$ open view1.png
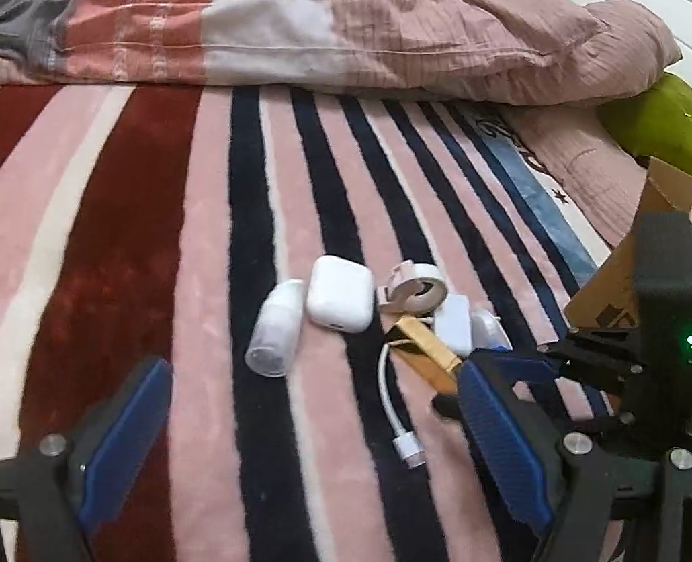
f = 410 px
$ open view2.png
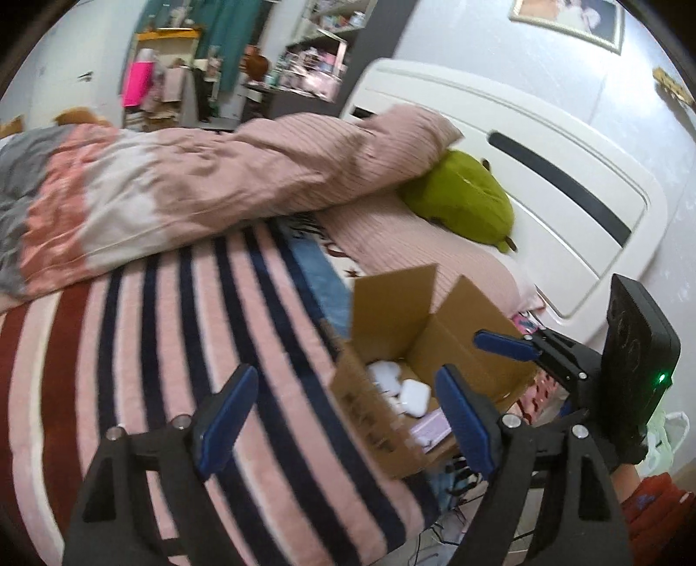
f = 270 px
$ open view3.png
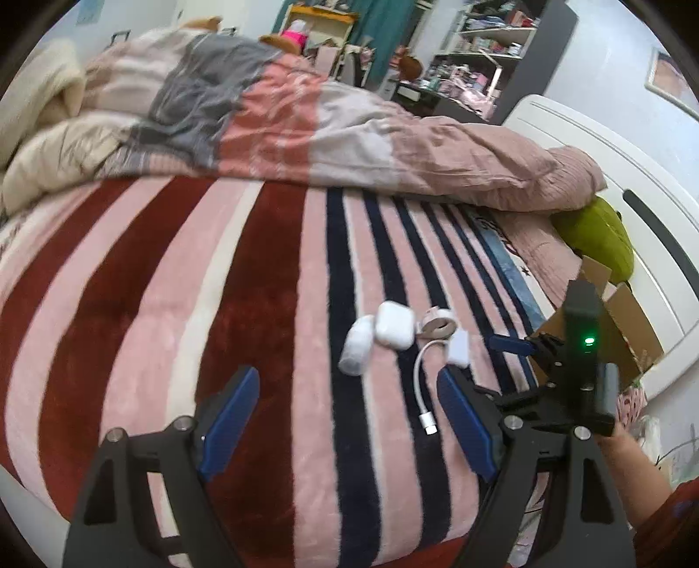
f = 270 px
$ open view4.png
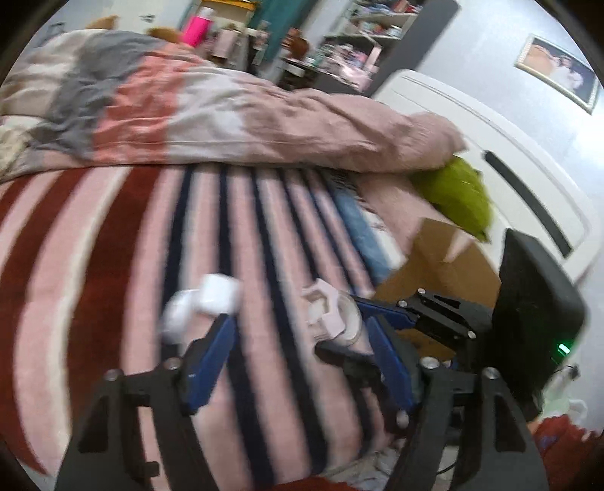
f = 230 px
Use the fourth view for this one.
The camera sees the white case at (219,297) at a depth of 0.249 meters.
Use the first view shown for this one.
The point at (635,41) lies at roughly 0.493 meters from the camera.
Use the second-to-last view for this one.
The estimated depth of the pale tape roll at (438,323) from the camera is 0.277 meters.
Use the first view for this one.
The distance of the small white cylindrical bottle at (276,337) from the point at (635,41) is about 0.751 meters.
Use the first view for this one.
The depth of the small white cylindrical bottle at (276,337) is 0.217 meters.
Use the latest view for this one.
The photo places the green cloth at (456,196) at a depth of 0.609 meters.
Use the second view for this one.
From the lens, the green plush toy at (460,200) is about 0.591 meters away.
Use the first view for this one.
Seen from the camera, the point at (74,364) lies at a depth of 0.170 meters.
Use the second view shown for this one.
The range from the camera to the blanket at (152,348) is 0.284 meters.
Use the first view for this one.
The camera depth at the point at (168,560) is 0.133 meters.
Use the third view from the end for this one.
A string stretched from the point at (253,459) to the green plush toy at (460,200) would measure 0.665 meters.
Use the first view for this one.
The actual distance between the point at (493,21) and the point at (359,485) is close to 0.591 meters.
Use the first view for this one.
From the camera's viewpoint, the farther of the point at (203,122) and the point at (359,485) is the point at (203,122).
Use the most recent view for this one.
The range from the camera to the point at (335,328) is 0.169 meters.
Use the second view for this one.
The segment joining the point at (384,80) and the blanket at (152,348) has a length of 1.375 meters.
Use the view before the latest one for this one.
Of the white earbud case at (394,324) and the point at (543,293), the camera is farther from the point at (543,293).
